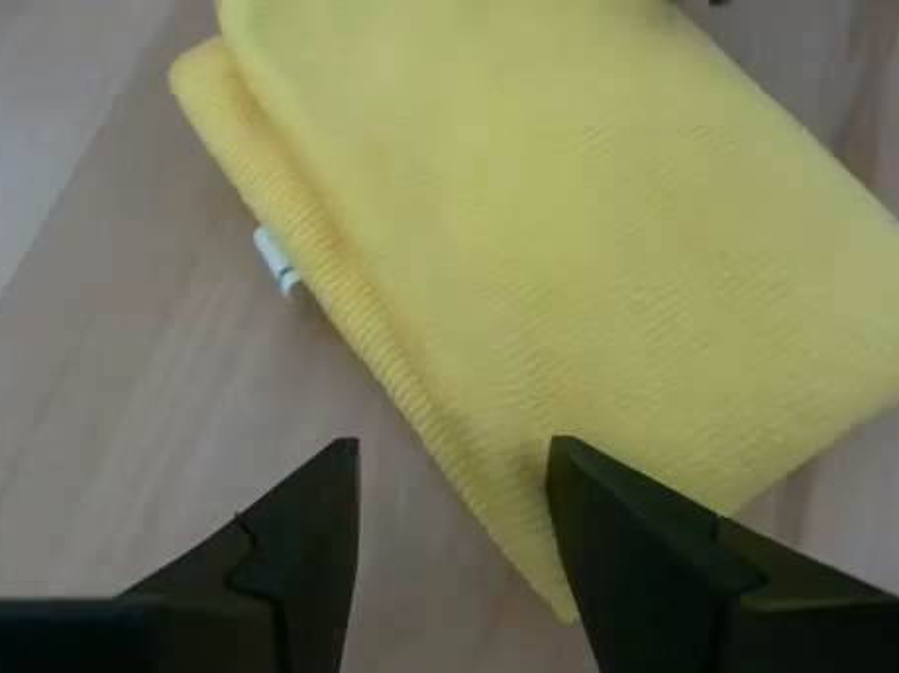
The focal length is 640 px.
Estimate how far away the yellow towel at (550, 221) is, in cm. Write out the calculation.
Actual size: about 9.9 cm
Edge pixels: (363, 360), (744, 79)
Apparent size = sqrt((744 - 363)^2 + (360 - 79)^2) = 473 px
Distance from the camera = focal length * actual size / apparent size = 640 * 9.9 / 473 = 13.4 cm
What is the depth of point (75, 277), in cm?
16.0
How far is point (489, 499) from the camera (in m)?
0.113
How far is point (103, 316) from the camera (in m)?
0.156
